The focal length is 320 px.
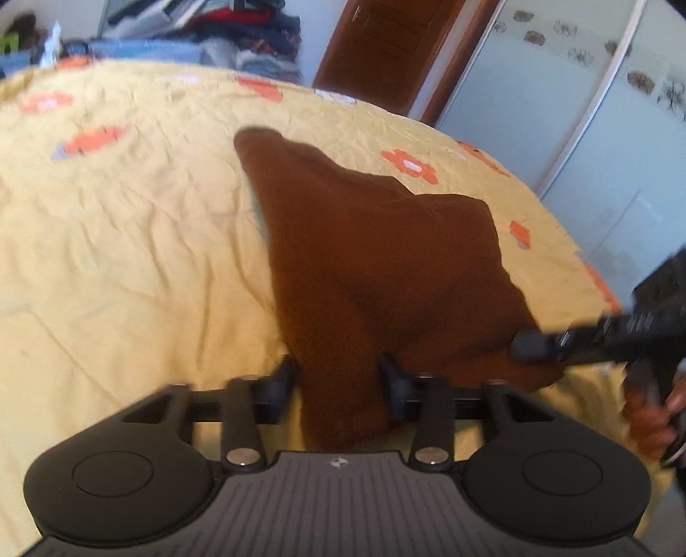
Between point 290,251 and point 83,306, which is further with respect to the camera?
point 290,251

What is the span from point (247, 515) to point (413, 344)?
0.450ft

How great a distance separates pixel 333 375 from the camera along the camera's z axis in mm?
137

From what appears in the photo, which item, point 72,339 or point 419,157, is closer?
point 72,339

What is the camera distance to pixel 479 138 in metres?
1.166

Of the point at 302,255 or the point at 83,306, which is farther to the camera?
the point at 302,255

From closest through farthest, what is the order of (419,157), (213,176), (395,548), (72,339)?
(395,548), (72,339), (213,176), (419,157)

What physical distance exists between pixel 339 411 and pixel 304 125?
0.407 metres

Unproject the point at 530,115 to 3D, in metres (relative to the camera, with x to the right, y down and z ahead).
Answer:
(0.708, -0.629, 0.905)

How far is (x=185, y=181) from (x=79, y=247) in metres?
0.108

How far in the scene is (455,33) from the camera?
70.22 inches

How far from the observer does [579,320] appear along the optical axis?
13.16 inches

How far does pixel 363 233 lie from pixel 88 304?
17.4cm

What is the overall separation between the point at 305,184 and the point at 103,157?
19.0 cm

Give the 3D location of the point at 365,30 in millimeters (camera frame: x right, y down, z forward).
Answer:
(195, -1863, 1777)

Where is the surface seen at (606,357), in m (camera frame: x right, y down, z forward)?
(0.157, 0.042, 0.135)

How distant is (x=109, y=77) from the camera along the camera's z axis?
0.346 m

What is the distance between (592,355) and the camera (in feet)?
0.457

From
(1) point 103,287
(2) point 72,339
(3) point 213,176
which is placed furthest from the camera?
(3) point 213,176

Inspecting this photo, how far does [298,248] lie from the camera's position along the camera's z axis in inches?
7.59

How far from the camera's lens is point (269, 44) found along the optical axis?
146.6cm

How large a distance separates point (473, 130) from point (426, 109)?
360 millimetres

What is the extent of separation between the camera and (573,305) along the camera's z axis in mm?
357
